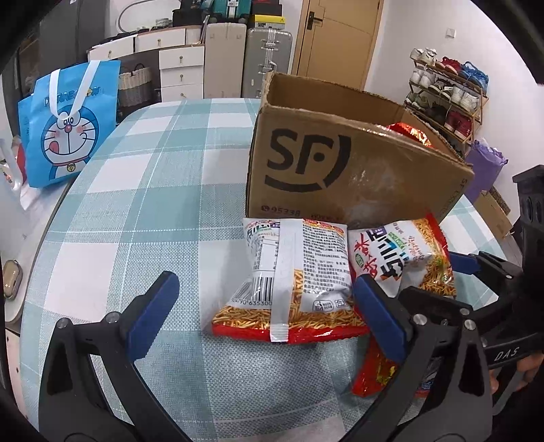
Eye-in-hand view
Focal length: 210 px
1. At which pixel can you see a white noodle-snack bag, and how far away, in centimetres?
(x=295, y=272), 14 cm
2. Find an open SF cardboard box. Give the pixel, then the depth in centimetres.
(x=353, y=169), 17 cm
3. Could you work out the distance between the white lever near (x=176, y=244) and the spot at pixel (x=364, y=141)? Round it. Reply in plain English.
I don't see a white lever.
